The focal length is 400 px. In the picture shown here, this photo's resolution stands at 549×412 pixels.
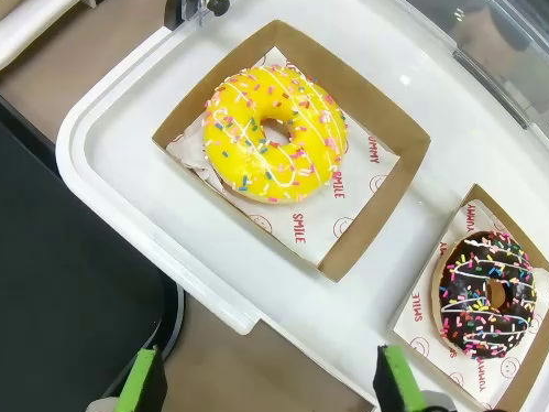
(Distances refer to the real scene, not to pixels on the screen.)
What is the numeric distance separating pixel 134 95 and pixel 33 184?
0.308ft

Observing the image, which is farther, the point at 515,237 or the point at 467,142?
the point at 467,142

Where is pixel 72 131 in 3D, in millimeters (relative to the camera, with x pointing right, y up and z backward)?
(-129, 49, -229)

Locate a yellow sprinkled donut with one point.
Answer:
[274, 134]

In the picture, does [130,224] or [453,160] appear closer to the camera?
[130,224]

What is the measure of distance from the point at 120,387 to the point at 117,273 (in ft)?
0.242

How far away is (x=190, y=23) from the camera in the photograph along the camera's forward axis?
0.265 m

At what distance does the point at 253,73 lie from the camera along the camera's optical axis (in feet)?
0.797

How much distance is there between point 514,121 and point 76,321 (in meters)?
0.391

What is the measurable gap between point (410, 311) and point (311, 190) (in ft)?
0.367

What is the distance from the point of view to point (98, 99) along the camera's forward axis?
0.781 ft

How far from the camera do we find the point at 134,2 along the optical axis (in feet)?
0.948

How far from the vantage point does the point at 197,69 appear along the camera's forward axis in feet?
0.904

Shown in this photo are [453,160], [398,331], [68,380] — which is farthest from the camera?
[453,160]

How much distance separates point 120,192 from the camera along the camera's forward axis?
0.240 metres

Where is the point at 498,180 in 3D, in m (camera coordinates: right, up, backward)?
(0.198, 0.025, -0.312)

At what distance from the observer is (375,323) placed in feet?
0.846

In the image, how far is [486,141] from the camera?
12.54 inches
